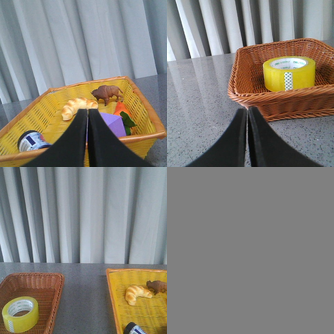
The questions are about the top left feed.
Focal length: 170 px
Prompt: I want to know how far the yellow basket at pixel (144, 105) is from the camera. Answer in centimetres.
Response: 32.7 cm

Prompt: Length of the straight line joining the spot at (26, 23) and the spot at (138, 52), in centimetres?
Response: 50.5 cm

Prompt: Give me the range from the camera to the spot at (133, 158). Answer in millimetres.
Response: 61 mm

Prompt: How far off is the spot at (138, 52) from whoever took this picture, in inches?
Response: 28.6 in

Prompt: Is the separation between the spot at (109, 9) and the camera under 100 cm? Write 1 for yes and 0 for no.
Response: 1

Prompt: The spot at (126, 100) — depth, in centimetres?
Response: 47.7 cm

